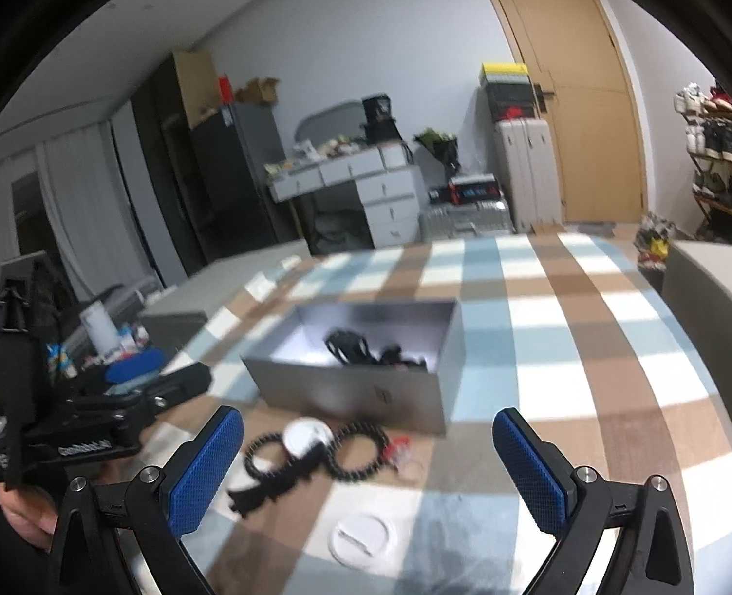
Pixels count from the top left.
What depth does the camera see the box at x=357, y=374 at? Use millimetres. The range from the camera to the box at x=357, y=374 is 203 millimetres.
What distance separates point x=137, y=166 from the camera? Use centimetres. From where the picture was taken, point x=137, y=166 is about 217.6 centimetres away.
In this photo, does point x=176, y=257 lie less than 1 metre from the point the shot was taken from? No.
